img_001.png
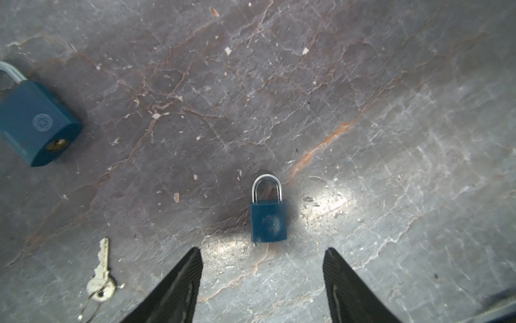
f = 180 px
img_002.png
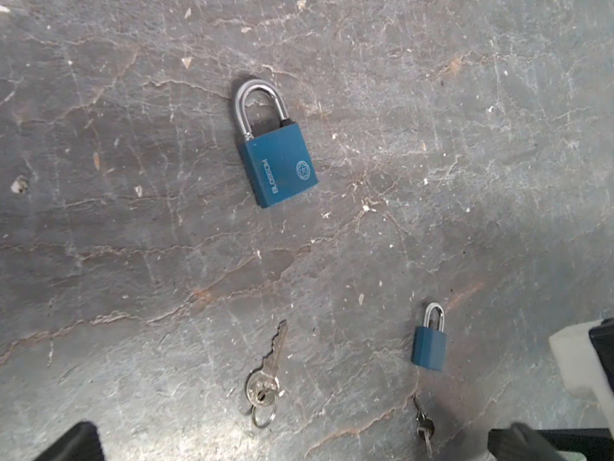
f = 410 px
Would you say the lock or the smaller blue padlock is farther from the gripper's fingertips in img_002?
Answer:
The smaller blue padlock.
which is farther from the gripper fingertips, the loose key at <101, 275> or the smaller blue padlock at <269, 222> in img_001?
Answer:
The loose key.
